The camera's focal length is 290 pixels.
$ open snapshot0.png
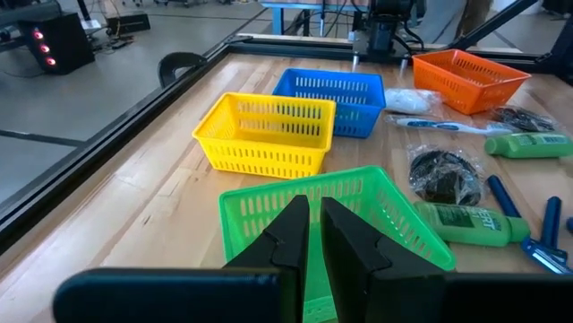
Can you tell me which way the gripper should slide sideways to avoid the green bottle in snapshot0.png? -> Left
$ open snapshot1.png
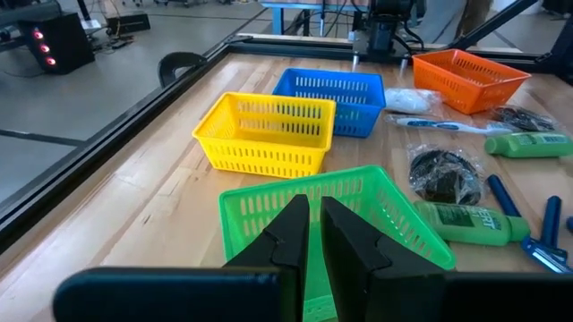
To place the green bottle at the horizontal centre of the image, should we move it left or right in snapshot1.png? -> Left
